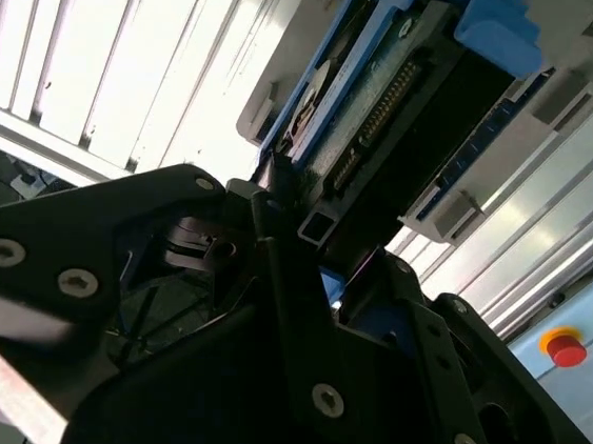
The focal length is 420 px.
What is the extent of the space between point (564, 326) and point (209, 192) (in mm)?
401

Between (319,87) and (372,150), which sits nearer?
(372,150)

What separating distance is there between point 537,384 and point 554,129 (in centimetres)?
25.3

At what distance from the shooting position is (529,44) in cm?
8.9

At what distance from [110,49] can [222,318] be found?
0.285 m

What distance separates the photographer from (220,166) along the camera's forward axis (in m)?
0.343

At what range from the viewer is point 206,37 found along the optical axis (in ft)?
0.956

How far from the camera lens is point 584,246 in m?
0.382

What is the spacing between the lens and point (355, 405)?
66mm

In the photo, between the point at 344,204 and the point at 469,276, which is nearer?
the point at 344,204

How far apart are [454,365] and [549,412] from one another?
2.5 centimetres

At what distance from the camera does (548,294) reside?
16.15 inches

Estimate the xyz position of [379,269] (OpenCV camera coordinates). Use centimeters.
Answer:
(2.4, 1.4, 12.1)

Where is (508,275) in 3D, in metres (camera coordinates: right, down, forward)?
(0.201, 0.051, 0.399)

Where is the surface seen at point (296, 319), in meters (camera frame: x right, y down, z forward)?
(0.000, 0.018, 0.077)

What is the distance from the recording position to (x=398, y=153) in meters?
0.105

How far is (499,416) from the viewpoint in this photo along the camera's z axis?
93 millimetres

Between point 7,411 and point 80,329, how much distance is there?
0.017 m

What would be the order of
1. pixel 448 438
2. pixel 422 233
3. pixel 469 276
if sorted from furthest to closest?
1. pixel 469 276
2. pixel 422 233
3. pixel 448 438

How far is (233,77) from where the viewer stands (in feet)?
1.002

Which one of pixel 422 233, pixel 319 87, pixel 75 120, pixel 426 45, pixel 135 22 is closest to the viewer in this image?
pixel 426 45

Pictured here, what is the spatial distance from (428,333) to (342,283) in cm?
3.6
